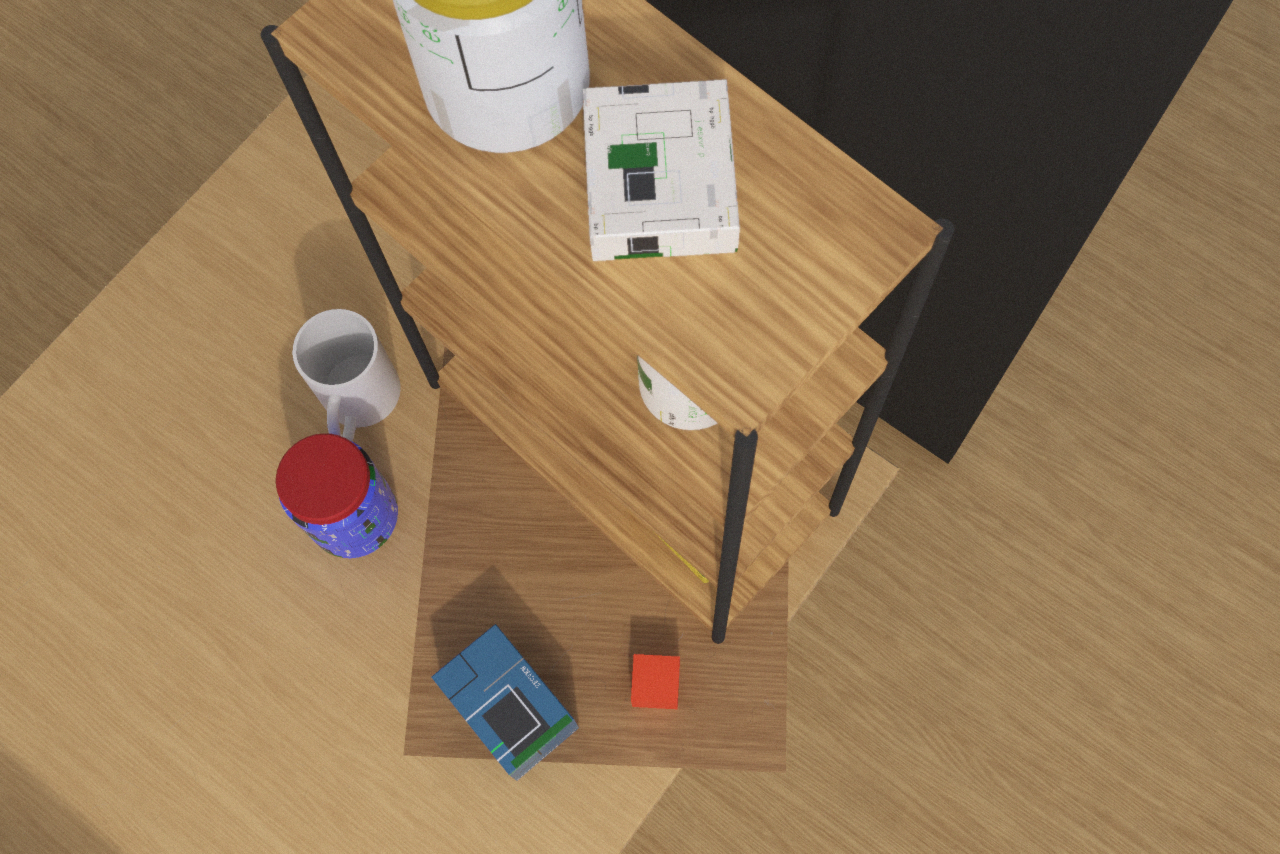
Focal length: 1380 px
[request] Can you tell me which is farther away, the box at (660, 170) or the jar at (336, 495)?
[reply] jar
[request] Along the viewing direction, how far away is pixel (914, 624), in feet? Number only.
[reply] 6.7
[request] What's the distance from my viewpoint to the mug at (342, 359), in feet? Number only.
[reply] 4.2
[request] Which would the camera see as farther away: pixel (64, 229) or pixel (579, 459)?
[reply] pixel (64, 229)
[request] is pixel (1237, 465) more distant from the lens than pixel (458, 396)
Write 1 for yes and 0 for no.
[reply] 1
